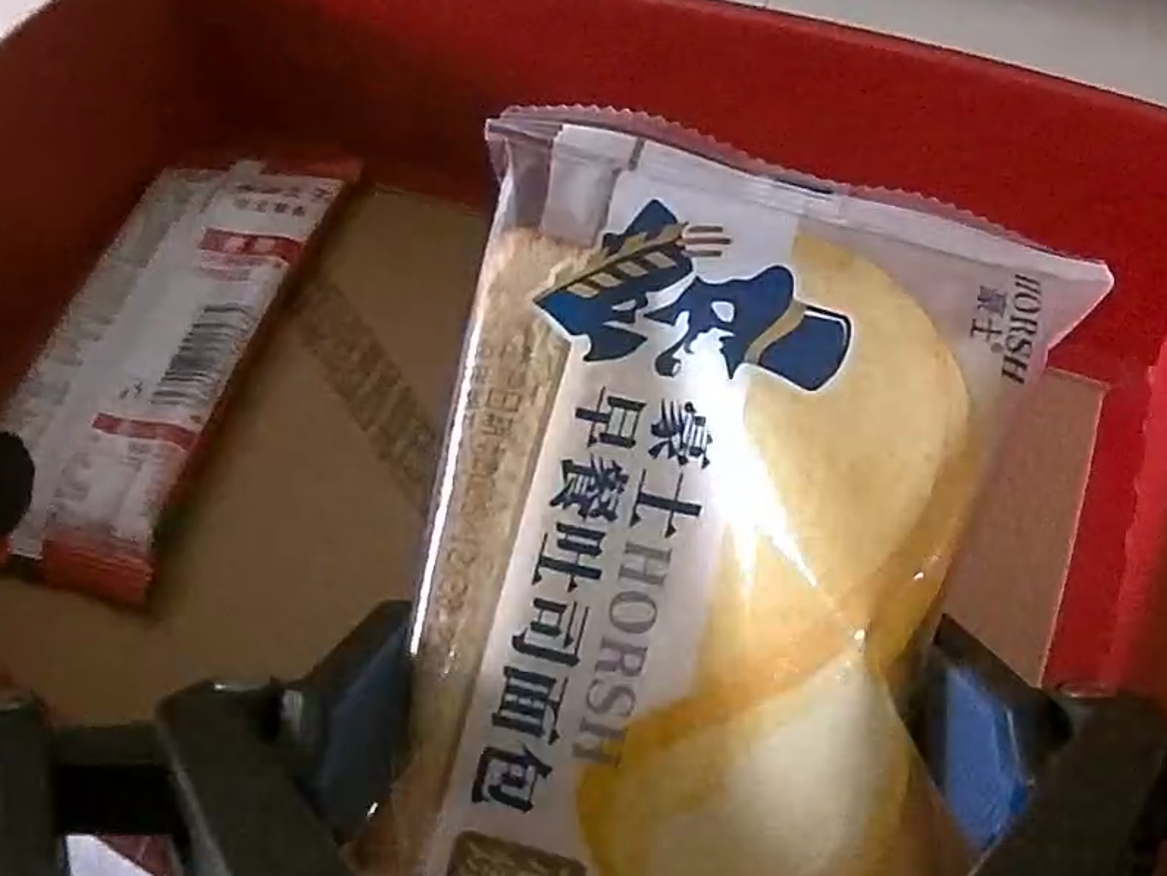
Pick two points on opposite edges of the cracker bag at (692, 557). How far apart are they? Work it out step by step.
Real size ≈ 6.0 cm
Edge pixels: (432, 513), (936, 599)
Size in pixels = √((936 - 432)² + (599 - 513)²) = 511 px
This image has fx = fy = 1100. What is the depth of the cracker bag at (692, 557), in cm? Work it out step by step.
Depth = focal length × real size / size in pixels = 1100 × 6.0 / 511 = 12.9 cm
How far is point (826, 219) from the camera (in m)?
0.140
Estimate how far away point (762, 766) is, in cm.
11.5
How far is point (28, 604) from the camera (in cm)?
20.0
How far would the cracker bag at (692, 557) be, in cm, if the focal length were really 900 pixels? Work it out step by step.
Depth = focal length × real size / size in pixels = 900 × 6.0 / 511 = 10.6 cm
